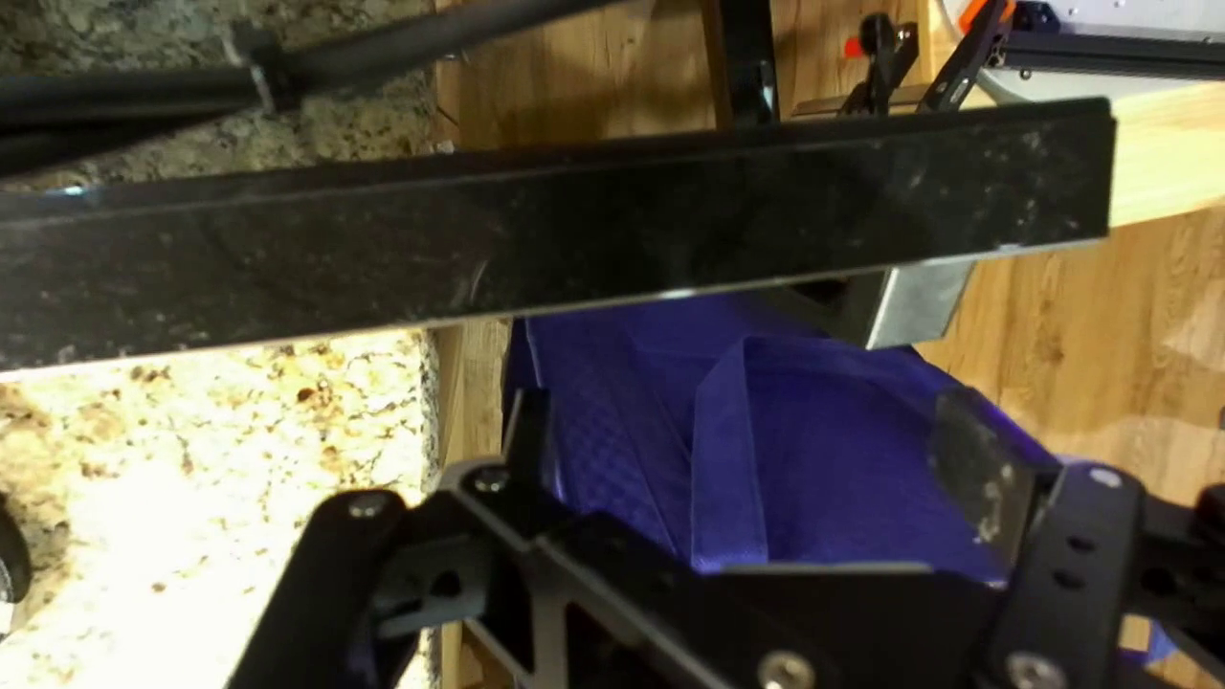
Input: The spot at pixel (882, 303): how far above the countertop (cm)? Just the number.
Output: 25.4
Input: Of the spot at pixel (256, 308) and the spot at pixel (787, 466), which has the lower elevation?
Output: spot at pixel (787, 466)
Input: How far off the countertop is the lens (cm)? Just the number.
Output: 43.6
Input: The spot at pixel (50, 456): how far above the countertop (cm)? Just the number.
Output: 0.0
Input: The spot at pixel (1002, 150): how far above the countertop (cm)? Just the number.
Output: 29.6
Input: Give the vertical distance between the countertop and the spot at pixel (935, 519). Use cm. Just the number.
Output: 13.7
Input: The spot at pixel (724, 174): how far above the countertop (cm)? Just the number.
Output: 29.5
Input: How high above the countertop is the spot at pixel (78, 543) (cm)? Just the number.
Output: 0.0
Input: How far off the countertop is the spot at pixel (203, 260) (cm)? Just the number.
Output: 29.2
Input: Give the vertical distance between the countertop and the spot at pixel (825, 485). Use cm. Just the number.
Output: 10.8
